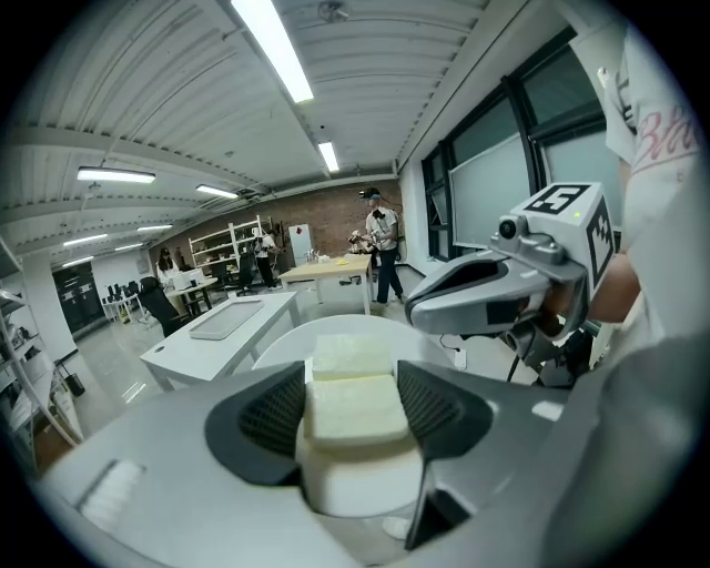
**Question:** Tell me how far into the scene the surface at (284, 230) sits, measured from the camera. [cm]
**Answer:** Looking through the camera, the surface at (284, 230) is about 418.1 cm away.

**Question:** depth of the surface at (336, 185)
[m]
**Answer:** From the viewpoint of this photo, the surface at (336, 185) is 3.994 m away.

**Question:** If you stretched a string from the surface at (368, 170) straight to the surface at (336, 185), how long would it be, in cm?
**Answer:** The surface at (336, 185) lies at a distance from the surface at (368, 170) of about 92.1 cm.

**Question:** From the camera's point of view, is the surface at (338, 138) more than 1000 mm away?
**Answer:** Yes

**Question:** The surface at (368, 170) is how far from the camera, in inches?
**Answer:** In this image, the depth of the surface at (368, 170) is roughly 148.7 in.

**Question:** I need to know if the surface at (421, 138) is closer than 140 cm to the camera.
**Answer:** No

